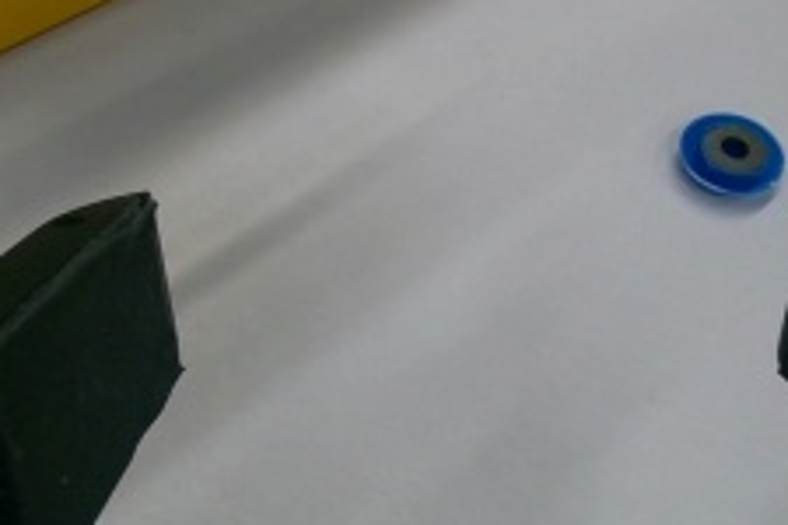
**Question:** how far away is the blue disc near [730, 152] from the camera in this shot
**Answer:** Estimated at 0.218 m.

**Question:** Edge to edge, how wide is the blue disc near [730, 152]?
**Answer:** About 0.029 m.

